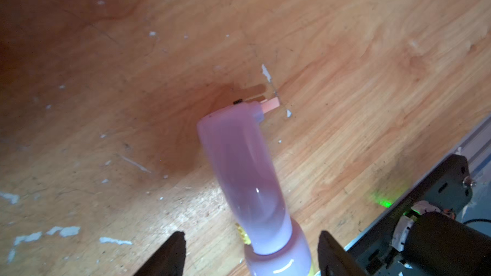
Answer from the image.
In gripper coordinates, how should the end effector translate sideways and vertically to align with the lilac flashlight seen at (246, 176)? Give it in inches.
Shift 0.1 inches to the left and 0.9 inches up.
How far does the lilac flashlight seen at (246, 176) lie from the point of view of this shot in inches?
It's 4.0 inches away.
